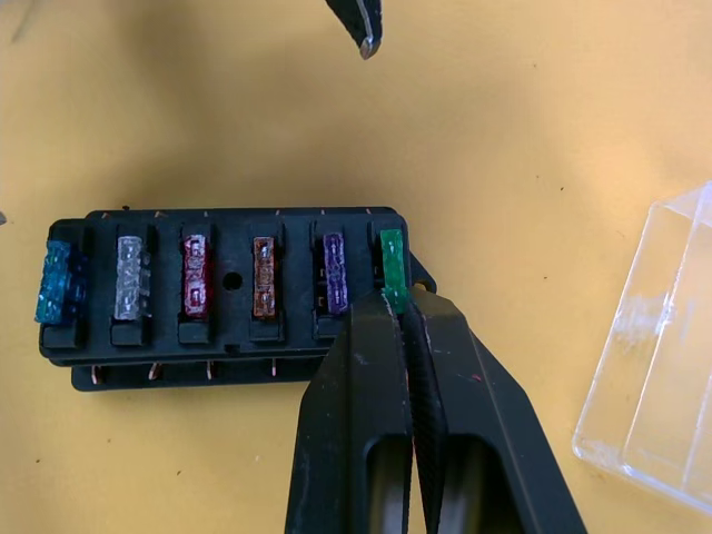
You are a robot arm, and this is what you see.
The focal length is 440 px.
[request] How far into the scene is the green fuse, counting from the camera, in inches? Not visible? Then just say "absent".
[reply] 4.2 inches
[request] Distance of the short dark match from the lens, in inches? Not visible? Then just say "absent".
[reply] absent
